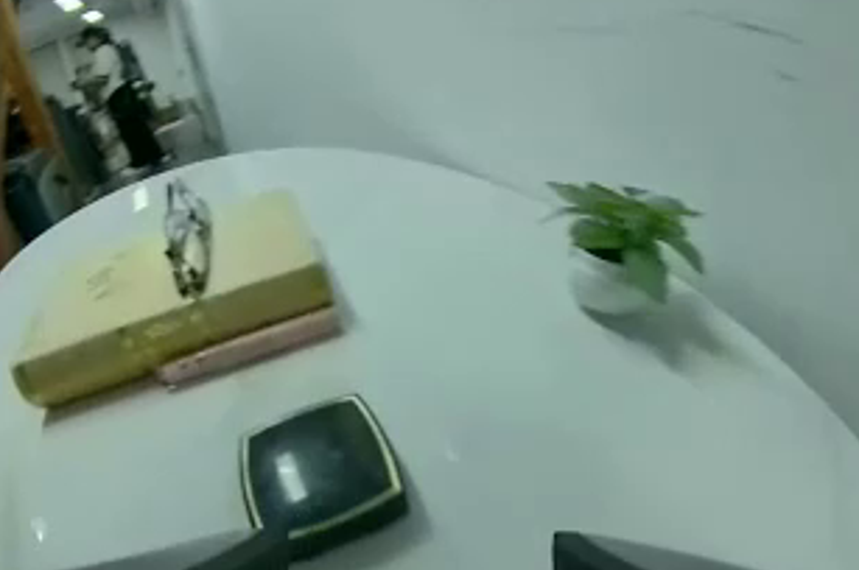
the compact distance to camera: 179 millimetres
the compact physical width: 67 millimetres
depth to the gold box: 250 millimetres
